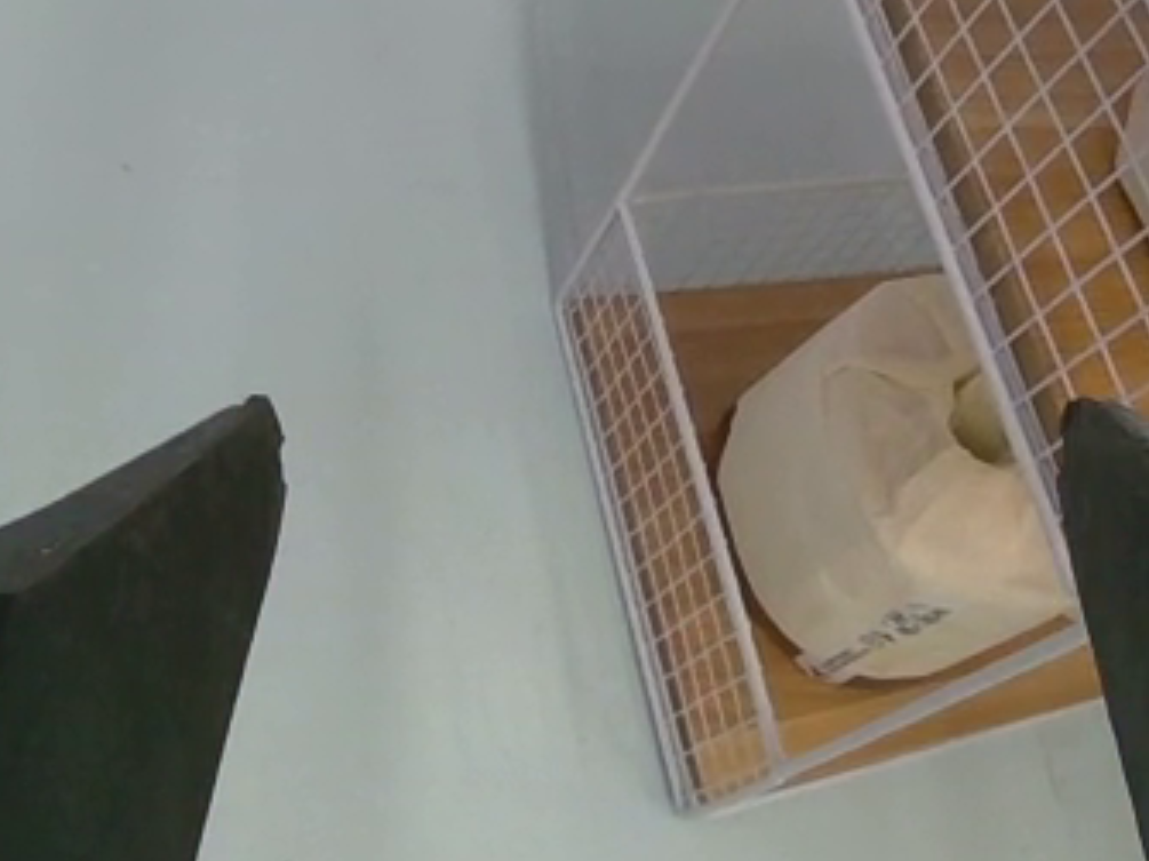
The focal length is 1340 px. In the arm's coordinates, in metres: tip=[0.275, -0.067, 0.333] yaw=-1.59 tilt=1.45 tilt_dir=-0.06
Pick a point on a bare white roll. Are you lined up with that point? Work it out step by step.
Bare white roll: at (879, 505)
Going straight down, the gripper lands at: (321, 857)
Gap right in the image ≈ 0.133 m
Gap up in the image ≈ 0.083 m
Image right, in the arm's axes = (cos(yaw), sin(yaw)) = (cos(-1.59), sin(-1.59)) = (-0.019, -1.000)
Image up, in the arm's axes = (-sin(yaw), cos(yaw)) = (1.000, -0.019)
Move = gap right × image right + gap up × image up = 0.133 × (-0.019, -1.000) + 0.083 × (1.000, -0.019) = (0.080, -0.135) m
New position = tip + move = (0.275, -0.067) + (0.080, -0.135) = (0.355, -0.202) m
Distance to move = √(0.080² + (-0.135)²) = 0.157 m
Lined up (within 0.02 m)? 0.157 ≥ 0.02, so no
